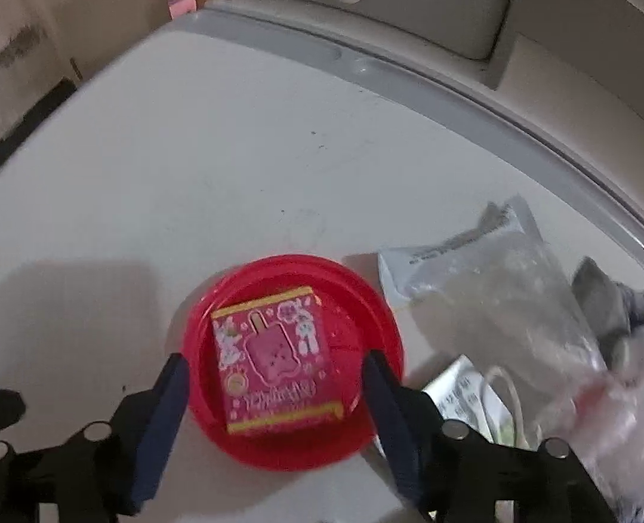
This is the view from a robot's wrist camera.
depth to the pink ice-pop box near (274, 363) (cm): 13.2
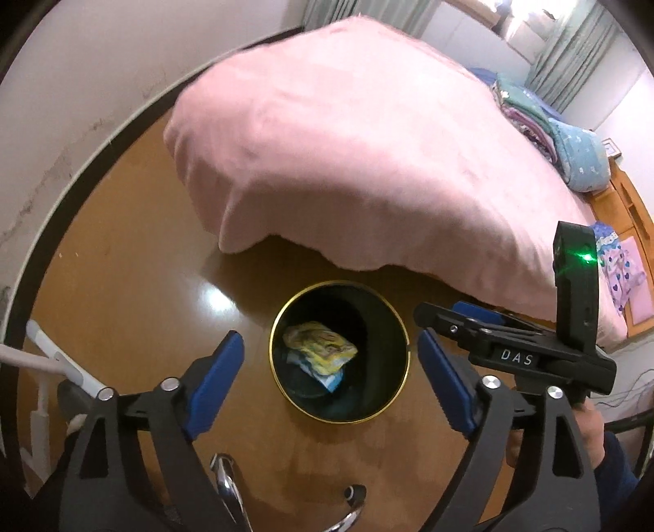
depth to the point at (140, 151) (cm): 67.6
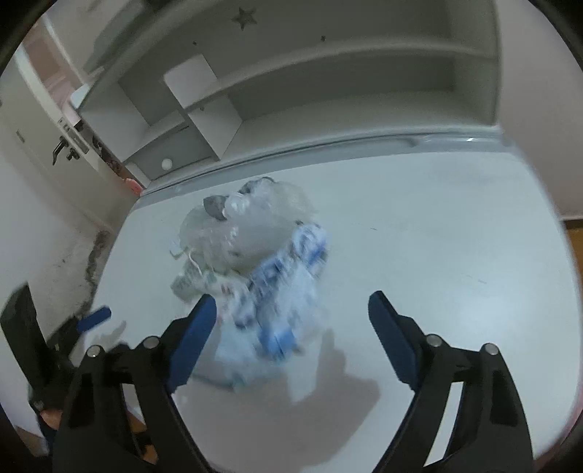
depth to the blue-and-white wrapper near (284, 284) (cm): 15.2
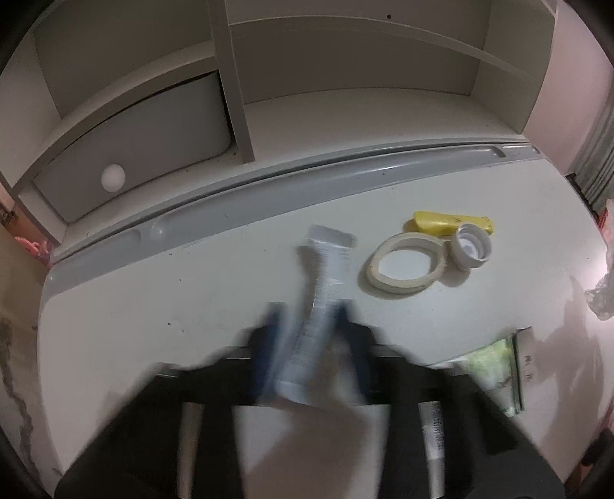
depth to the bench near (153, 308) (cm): 13.6
